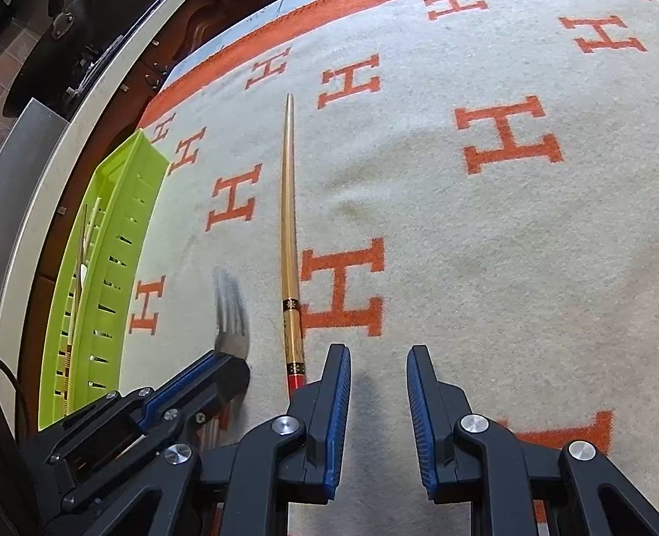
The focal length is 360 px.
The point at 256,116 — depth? 26.3 cm, roughly.
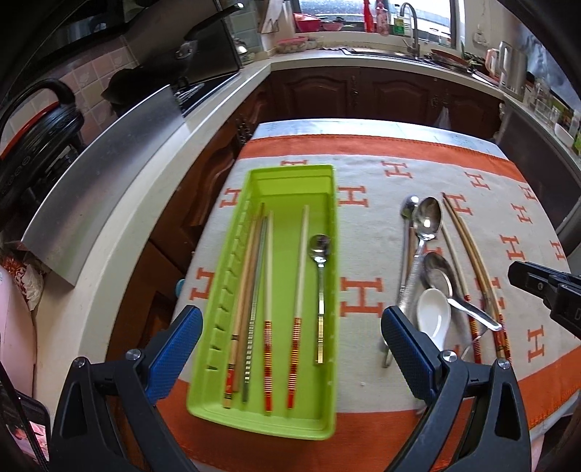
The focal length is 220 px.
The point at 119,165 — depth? 22.2 cm, roughly.
